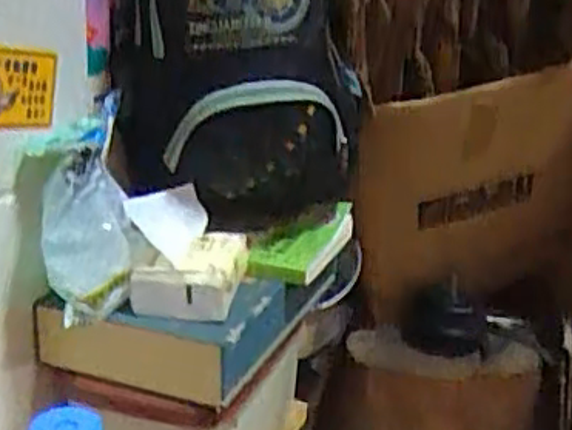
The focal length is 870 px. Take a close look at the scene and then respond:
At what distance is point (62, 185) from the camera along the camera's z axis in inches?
31.71

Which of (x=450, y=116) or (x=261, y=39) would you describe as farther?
(x=450, y=116)

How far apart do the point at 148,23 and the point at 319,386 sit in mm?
615

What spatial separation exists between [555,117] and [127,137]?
1.821ft

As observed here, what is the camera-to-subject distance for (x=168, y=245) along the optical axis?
85.2 cm

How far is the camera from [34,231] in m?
0.848

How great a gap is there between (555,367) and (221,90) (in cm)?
67.9

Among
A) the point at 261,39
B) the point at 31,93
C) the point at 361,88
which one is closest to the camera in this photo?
the point at 31,93

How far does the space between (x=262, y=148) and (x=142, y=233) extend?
15.7cm

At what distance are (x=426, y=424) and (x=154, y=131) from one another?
61.1cm

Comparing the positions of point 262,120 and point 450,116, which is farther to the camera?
point 450,116

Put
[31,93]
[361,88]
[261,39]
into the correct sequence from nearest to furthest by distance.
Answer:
[31,93], [261,39], [361,88]

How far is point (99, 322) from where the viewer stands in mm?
865

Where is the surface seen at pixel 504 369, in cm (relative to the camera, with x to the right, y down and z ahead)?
(31.2, 22.0, 126.9)

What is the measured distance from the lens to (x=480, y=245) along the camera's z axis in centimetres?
136.6

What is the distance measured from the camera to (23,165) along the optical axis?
813mm

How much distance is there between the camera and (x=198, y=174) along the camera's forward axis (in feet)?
3.145

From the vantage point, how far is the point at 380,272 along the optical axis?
1.519 meters

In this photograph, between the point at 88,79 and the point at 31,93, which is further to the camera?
the point at 88,79

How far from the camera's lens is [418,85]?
4.154 ft

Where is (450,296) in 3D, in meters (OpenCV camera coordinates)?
(0.255, 0.126, 1.369)

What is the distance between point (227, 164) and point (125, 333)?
0.682 ft

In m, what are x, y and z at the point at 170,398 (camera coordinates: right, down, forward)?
(-0.113, 0.179, 0.849)
